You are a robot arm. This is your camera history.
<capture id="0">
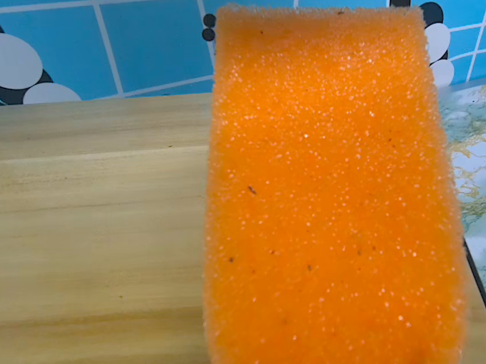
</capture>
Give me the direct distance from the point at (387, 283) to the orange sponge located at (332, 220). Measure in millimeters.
Approx. 20 mm.

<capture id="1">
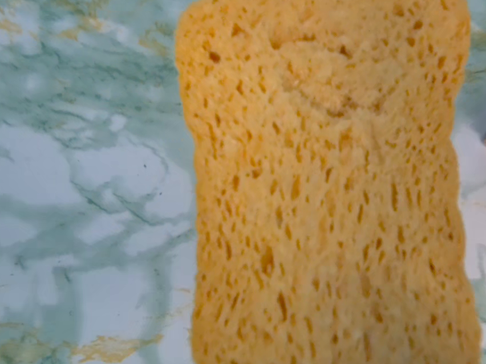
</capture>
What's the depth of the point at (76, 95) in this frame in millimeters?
Approx. 221 mm.

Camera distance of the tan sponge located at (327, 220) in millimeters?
Approx. 68 mm.

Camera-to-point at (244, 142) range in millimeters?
Approx. 75 mm.

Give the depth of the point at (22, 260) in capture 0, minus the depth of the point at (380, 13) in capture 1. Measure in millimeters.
117 mm.

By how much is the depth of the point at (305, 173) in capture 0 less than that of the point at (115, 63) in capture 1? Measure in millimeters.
121 mm.

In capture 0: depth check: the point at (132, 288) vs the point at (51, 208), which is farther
The point at (51, 208).

